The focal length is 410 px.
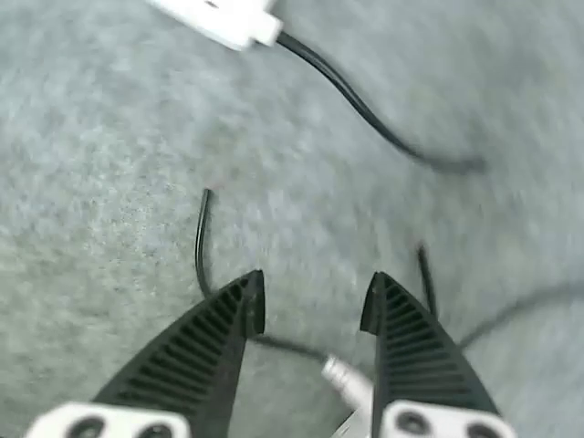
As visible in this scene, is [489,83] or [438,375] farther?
[489,83]

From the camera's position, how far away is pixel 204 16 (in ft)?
0.541

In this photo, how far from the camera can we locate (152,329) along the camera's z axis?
205 mm

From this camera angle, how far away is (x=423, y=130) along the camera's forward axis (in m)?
0.209

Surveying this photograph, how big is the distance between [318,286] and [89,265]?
111mm

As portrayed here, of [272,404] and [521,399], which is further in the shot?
[521,399]

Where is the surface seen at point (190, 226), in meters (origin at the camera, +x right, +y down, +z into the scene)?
(-0.053, 0.003, 0.197)

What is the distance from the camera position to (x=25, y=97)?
175 millimetres

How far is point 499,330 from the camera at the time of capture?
9.55 inches

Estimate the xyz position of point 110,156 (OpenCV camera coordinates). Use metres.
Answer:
(-0.085, -0.028, 0.185)

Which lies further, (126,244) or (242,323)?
(126,244)

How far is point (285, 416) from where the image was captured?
229 millimetres

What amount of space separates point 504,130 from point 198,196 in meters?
0.161

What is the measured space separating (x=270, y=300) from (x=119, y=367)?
0.082 meters

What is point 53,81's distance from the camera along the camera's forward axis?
175 mm

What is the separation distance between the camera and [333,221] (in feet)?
0.687

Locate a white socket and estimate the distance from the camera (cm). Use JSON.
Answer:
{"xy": [219, 19], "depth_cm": 16.6}

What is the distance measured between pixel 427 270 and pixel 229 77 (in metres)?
0.141
